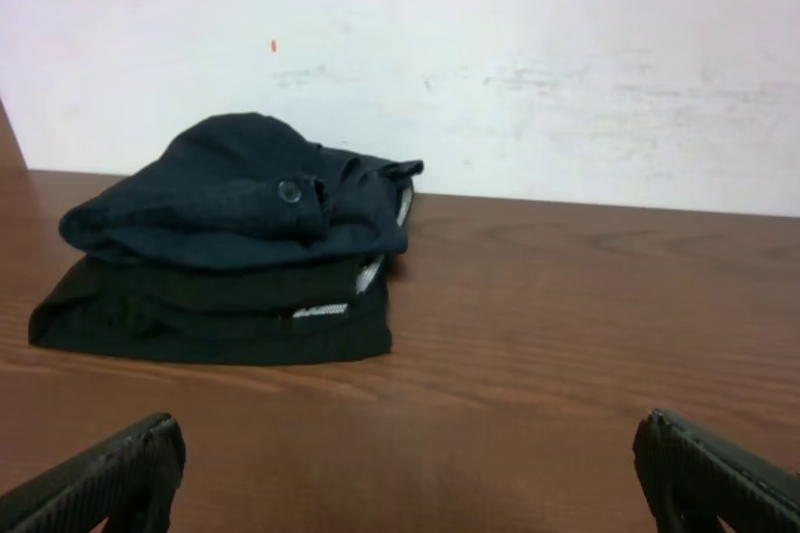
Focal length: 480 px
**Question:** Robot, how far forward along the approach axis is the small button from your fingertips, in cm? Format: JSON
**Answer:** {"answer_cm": 28.2}

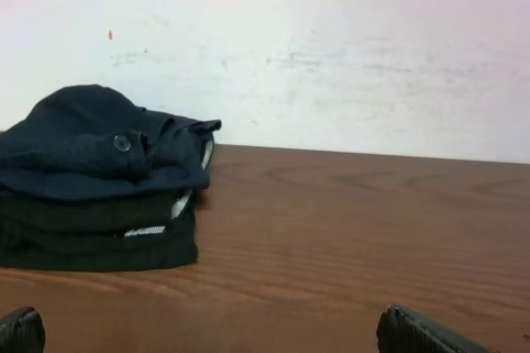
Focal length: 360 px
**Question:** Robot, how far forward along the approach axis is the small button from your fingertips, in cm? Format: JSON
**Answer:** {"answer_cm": 28.2}

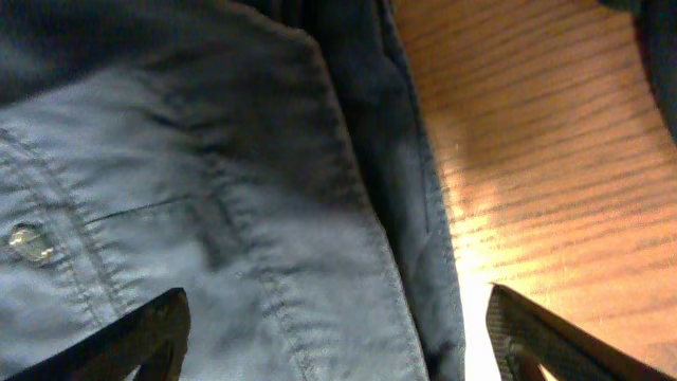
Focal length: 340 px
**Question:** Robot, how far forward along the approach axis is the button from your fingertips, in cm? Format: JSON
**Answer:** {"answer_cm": 2.8}

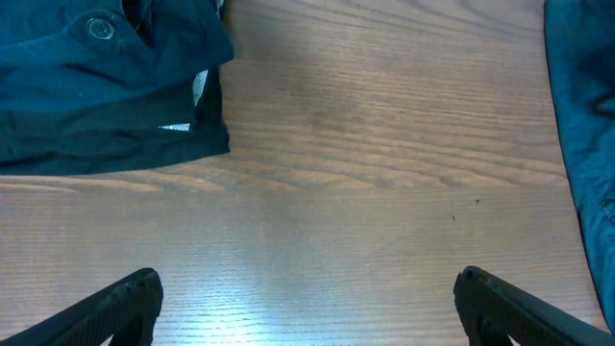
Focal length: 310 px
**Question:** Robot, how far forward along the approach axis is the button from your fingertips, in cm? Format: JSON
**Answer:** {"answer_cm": 17.1}

